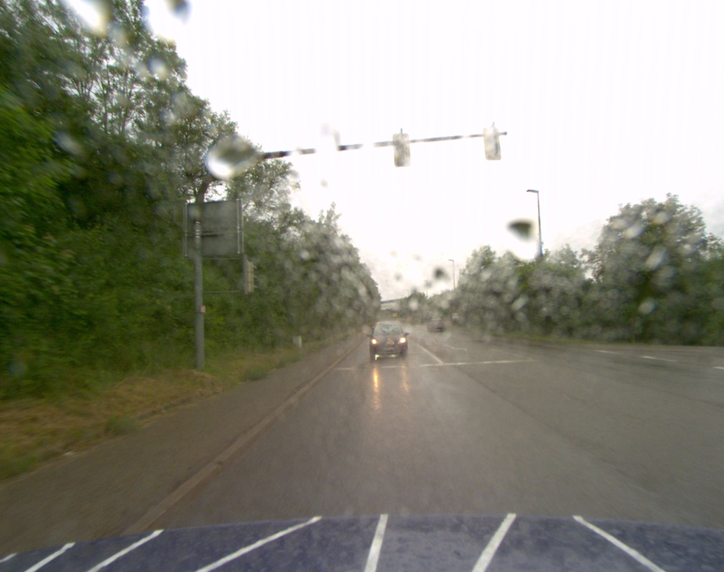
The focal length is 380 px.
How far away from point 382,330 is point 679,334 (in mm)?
20520

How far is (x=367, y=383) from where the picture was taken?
1001cm

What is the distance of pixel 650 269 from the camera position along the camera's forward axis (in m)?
23.8

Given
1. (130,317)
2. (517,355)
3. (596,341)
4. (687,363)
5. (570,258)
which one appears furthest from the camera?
(570,258)

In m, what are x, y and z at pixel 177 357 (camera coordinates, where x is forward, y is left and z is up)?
(9.78, 4.65, -1.85)

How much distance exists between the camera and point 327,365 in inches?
551

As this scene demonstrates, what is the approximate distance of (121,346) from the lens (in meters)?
7.48

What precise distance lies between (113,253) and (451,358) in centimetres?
1182

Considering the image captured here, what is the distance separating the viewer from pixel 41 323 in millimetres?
6088

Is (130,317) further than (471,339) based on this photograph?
No

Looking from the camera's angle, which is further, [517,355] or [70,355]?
[517,355]

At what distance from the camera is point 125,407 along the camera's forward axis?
265 inches

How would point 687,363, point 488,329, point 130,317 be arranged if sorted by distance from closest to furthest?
point 130,317
point 687,363
point 488,329

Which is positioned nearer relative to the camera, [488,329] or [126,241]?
[126,241]

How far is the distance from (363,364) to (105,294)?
8993mm

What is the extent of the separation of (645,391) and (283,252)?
17.8 meters

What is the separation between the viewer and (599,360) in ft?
41.2

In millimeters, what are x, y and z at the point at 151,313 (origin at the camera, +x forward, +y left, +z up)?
(8479, 4527, -634)

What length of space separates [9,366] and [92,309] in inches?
78.5

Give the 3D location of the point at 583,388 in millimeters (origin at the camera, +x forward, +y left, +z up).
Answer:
(8044, -5042, -2327)

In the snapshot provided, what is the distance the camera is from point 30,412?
552cm

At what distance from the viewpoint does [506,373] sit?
34.6ft

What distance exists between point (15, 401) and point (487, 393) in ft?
26.6
